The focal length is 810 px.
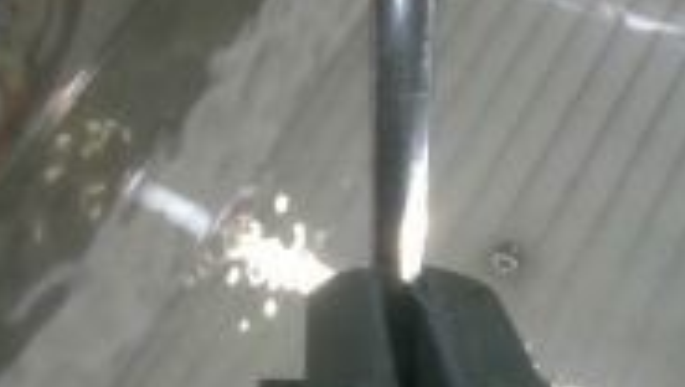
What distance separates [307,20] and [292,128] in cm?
3.0

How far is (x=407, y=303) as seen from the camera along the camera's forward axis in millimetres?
90

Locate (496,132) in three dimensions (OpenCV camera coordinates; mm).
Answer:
(41, -16, 222)

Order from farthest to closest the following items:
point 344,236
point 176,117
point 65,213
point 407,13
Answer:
point 344,236
point 176,117
point 65,213
point 407,13

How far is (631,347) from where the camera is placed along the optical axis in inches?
7.50

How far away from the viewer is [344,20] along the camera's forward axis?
242mm

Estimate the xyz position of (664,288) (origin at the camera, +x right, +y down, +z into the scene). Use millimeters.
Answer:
(78, 23, 196)

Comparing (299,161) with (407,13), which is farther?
(299,161)

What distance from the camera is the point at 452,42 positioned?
237mm

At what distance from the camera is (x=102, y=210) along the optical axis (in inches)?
7.10

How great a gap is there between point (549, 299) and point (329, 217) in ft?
0.20

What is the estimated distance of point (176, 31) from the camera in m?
0.18

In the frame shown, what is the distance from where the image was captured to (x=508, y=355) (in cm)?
8.2

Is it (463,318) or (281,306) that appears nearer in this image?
(463,318)

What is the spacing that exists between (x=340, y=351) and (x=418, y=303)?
1.1 centimetres

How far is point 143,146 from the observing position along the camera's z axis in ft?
0.60

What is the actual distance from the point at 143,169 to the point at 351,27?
8.7 cm

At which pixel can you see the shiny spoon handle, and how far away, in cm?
(396,57), 8.6 cm
